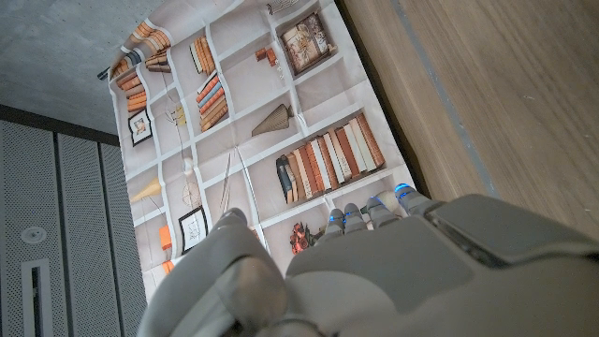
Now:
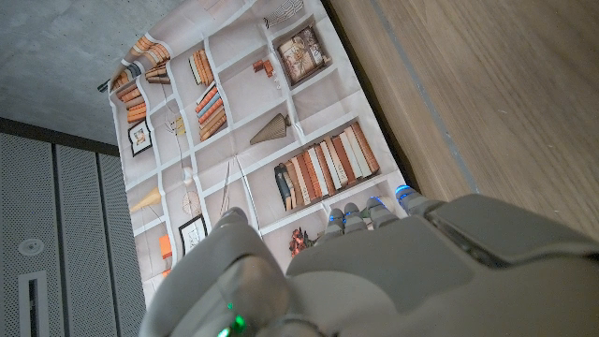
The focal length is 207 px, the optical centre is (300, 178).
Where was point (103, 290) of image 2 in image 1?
[105, 279]
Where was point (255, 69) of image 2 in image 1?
[258, 58]
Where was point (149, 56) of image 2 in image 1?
[149, 43]
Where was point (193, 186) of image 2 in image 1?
[193, 177]
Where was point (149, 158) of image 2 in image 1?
[149, 148]
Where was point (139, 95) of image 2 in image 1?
[139, 84]
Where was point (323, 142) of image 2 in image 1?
[327, 134]
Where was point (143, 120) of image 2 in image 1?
[143, 109]
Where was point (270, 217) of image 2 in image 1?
[271, 210]
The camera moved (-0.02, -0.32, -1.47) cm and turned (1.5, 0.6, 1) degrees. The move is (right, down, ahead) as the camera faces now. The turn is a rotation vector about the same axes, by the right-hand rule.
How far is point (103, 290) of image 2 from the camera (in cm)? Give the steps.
Match in image 1: (105, 279)
Lens distortion: small, but non-square pixels can throw off triangulation
Depth by eye: about 108.8 cm
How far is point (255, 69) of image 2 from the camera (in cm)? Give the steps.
Match in image 1: (258, 58)
Lens distortion: small, but non-square pixels can throw off triangulation
Depth by eye: about 64.5 cm
